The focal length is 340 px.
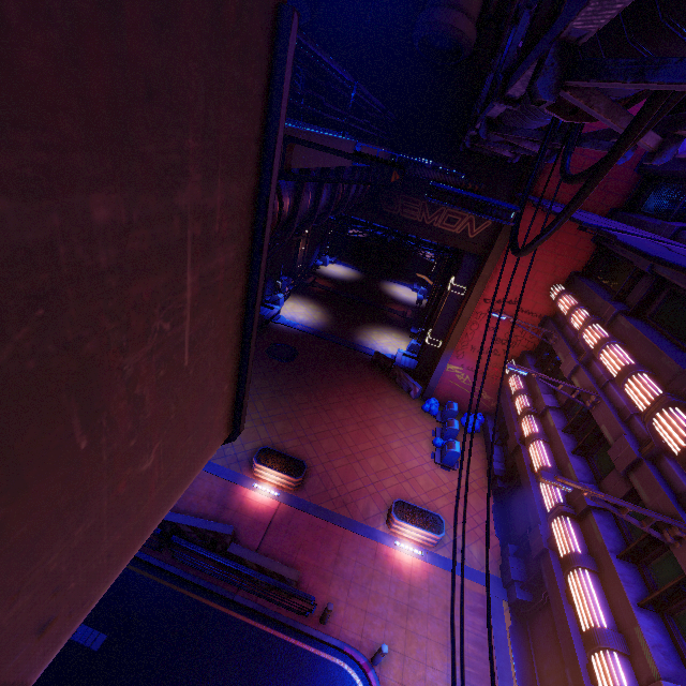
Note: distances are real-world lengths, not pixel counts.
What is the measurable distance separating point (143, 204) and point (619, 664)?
478 inches

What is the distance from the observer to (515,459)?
630 inches

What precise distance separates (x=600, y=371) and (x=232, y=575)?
1487cm

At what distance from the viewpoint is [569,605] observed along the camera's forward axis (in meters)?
10.3

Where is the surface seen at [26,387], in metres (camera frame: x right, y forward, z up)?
(-0.88, 0.95, -0.12)

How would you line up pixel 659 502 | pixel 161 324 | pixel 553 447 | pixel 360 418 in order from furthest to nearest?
pixel 360 418
pixel 553 447
pixel 659 502
pixel 161 324

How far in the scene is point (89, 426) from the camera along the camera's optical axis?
1229mm

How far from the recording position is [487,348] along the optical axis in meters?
19.6

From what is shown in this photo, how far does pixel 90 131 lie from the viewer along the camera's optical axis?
879mm

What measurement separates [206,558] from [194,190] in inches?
536

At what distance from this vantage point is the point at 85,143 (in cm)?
88

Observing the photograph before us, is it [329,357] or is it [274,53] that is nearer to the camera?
[274,53]

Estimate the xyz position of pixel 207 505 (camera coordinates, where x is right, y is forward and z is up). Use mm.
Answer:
(-5198, 13148, -6225)

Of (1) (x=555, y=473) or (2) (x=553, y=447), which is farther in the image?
(2) (x=553, y=447)

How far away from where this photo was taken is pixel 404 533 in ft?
45.6

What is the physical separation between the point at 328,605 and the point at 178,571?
4.98 metres

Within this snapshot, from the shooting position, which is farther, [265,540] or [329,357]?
[329,357]

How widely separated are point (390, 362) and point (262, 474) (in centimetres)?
1204

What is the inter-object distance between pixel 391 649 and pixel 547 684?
482cm

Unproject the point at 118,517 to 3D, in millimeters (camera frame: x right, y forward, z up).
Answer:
(-1052, 1606, -816)

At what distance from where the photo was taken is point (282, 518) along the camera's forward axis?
13438 mm

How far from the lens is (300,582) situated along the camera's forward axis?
462 inches

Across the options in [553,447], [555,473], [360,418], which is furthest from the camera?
[360,418]
